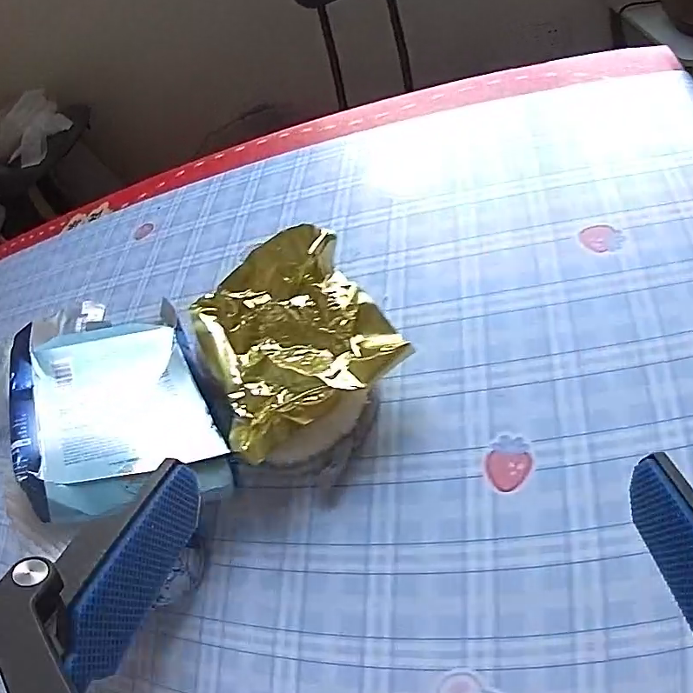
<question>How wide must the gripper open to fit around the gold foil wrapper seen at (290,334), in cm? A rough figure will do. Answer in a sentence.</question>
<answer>The true width of the gold foil wrapper seen at (290,334) is 10 centimetres.</answer>
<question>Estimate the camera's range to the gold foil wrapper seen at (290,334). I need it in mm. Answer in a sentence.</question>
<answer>The gold foil wrapper seen at (290,334) is at a depth of 328 millimetres.</answer>
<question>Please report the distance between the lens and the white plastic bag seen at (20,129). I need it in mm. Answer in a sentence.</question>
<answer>The white plastic bag seen at (20,129) appears at a camera distance of 945 millimetres.</answer>
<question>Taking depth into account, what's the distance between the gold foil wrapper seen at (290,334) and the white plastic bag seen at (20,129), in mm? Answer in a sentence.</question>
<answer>From the gold foil wrapper seen at (290,334) to the white plastic bag seen at (20,129) it is 1116 millimetres.</answer>
